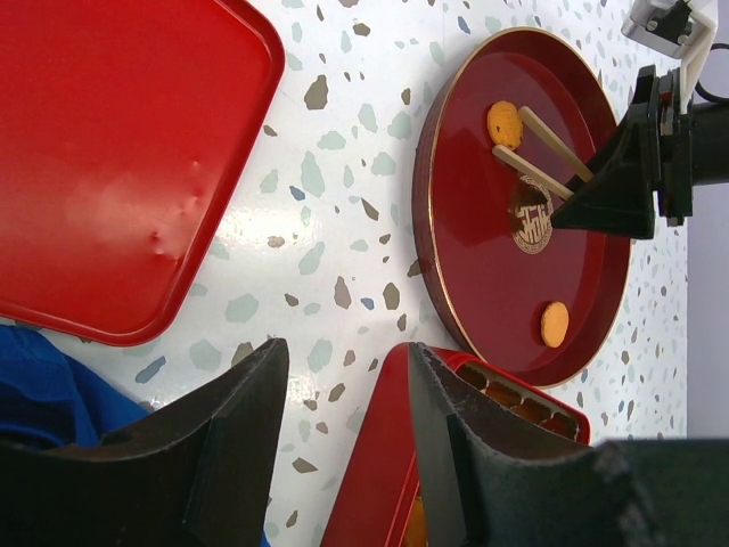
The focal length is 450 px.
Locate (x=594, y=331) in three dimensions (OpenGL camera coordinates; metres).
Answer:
(0.224, -0.054, -0.445)

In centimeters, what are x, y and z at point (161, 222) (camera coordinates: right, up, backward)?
(-10.3, 2.7, -21.7)

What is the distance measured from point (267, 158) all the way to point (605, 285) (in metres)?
0.382

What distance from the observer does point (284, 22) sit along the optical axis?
256 millimetres

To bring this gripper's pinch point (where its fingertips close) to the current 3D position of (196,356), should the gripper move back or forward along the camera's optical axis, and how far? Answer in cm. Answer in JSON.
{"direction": "forward", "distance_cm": 8.1}

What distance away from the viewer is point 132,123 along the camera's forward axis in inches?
8.21

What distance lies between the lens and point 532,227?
0.398 metres

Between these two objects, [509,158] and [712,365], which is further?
[712,365]

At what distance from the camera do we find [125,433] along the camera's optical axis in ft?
0.242

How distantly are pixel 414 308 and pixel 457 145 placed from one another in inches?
5.10

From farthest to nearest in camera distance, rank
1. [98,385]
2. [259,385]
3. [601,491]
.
[98,385]
[259,385]
[601,491]

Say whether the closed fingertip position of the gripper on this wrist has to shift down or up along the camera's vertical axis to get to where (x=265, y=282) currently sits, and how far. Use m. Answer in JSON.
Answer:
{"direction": "up", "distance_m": 0.022}

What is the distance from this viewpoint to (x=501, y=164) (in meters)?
0.373

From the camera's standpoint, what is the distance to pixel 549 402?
317 millimetres

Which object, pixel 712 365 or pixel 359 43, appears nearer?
pixel 359 43

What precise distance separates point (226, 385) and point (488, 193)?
306 millimetres

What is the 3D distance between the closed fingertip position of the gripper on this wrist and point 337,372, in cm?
13.8

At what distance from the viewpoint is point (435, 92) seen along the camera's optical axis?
1.078 ft

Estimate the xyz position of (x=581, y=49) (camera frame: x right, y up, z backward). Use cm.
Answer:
(21.7, 23.5, -45.4)

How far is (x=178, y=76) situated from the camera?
220 millimetres

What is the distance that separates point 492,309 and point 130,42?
11.82 inches

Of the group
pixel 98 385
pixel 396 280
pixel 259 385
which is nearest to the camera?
pixel 259 385

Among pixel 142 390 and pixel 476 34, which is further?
pixel 476 34

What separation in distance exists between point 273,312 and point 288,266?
0.093 ft

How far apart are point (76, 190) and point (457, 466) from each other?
203 millimetres

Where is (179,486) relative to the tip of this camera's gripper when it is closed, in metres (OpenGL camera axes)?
(-0.018, -0.004, 0.087)

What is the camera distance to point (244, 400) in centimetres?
9.3
